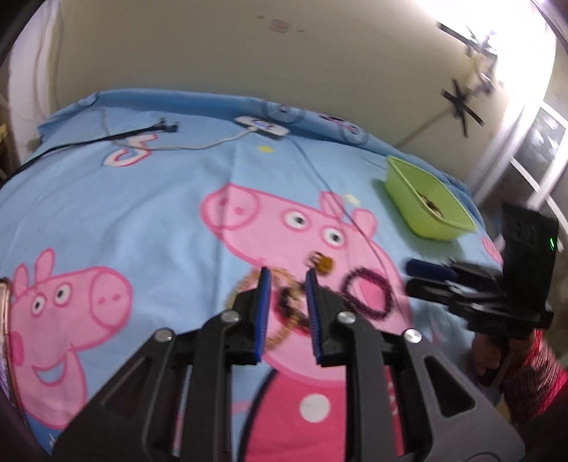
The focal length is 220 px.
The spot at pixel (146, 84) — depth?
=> 12.0 inches
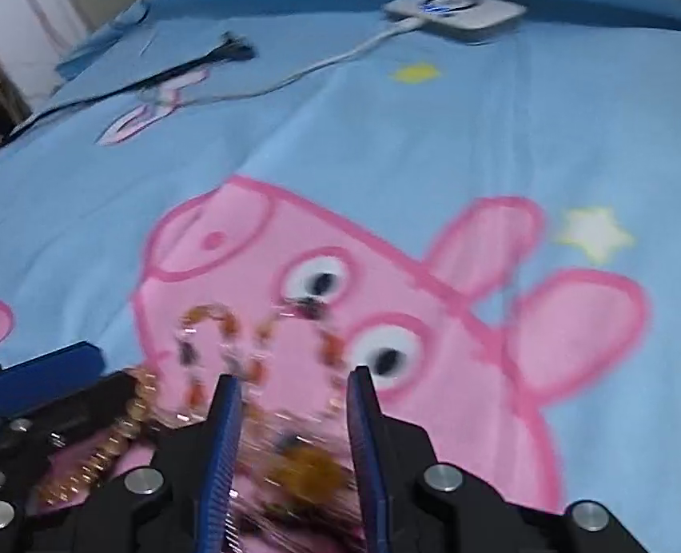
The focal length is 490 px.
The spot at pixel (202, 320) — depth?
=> 7.6 inches
